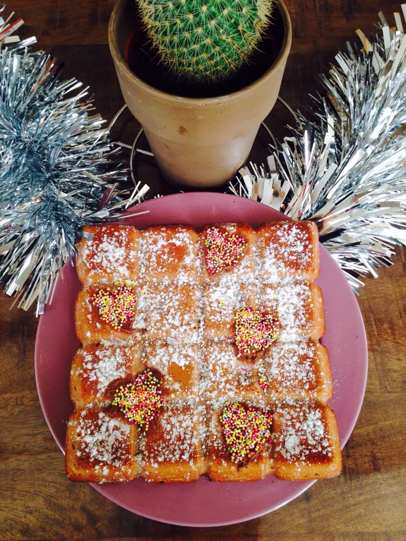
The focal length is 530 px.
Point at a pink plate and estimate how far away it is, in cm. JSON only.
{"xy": [205, 492], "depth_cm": 39.8}
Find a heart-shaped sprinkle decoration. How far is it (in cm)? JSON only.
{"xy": [244, 430], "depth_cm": 39.8}
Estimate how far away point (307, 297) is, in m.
0.420
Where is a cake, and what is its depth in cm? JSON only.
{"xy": [200, 355], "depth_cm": 42.2}
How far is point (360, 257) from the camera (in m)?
0.467
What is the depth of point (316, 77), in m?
0.502
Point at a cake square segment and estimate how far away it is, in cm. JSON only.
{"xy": [172, 447], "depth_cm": 39.8}
